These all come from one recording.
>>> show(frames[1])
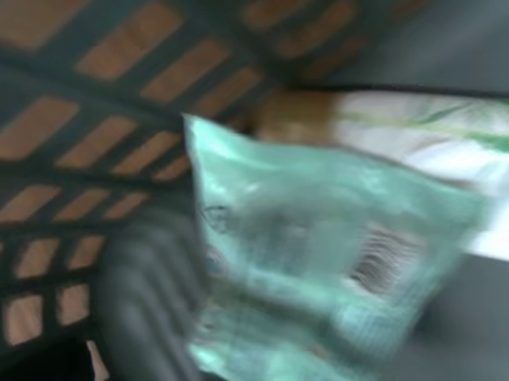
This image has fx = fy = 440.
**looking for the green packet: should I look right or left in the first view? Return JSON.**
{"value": "right"}

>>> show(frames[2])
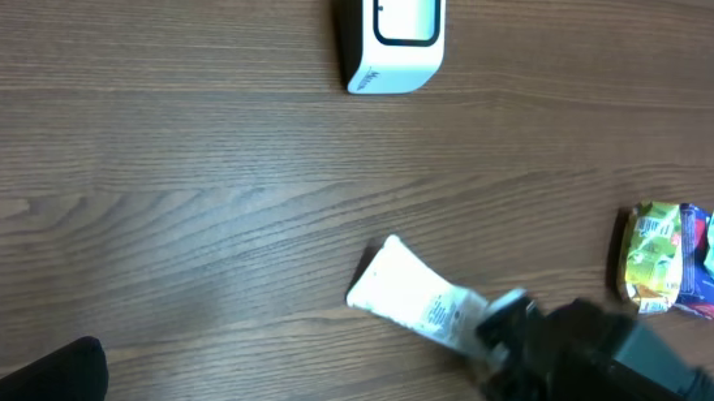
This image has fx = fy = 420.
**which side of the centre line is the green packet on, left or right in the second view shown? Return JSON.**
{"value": "right"}

